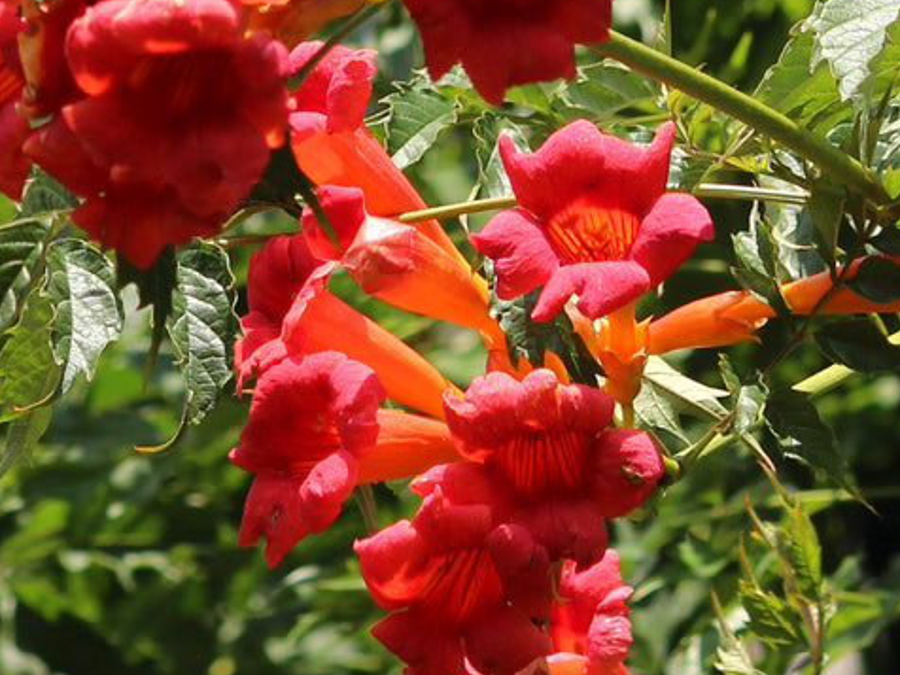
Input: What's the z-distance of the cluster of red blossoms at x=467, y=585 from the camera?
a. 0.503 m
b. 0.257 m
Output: a
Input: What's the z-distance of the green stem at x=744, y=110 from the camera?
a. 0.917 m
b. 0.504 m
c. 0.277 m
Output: b
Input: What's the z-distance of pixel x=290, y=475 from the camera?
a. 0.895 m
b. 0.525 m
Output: b
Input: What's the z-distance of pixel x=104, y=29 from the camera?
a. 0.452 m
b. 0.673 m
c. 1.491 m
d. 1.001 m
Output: a
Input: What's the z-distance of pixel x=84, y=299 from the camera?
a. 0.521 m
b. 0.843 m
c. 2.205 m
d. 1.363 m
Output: a
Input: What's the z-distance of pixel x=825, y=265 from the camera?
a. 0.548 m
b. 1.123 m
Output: a
